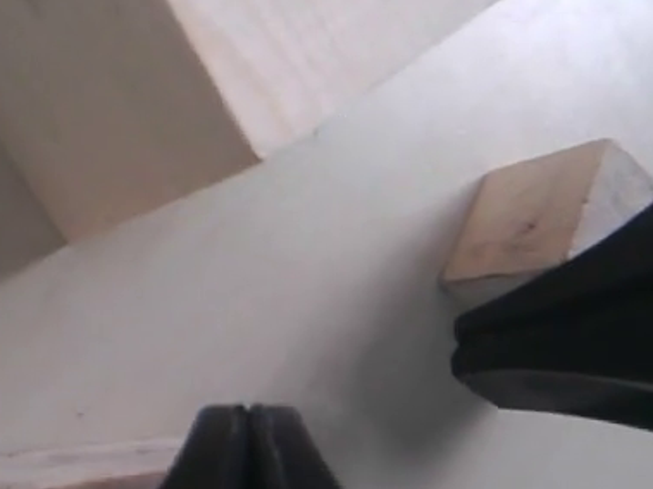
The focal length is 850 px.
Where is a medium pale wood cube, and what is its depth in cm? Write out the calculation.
Location: (543, 209)
Edges: (450, 258), (634, 161)
Span in pixels = √((634 − 450)² + (258 − 161)²) = 208 px
Actual span ≈ 5.0 cm
Distance from the camera = focal length × actual span / span in pixels = 850 × 5.0 / 208 = 20.4 cm
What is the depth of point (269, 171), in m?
0.201
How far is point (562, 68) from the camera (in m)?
0.261
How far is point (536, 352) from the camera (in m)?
0.178
